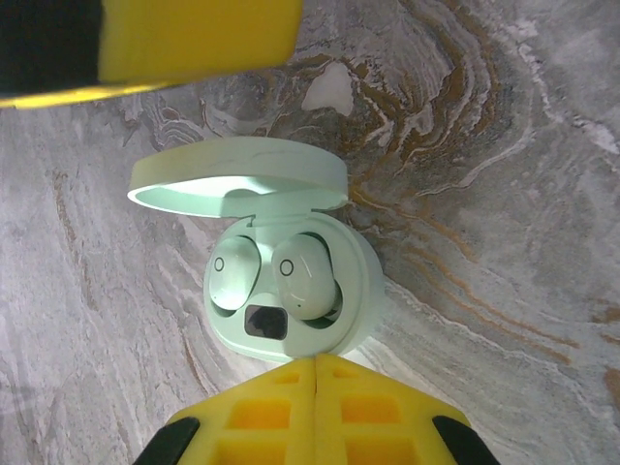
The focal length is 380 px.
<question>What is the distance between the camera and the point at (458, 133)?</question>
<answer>approx. 98 millimeters</answer>
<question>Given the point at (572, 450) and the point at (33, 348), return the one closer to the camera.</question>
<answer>the point at (572, 450)</answer>
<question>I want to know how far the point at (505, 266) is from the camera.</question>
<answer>approx. 87 millimeters</answer>
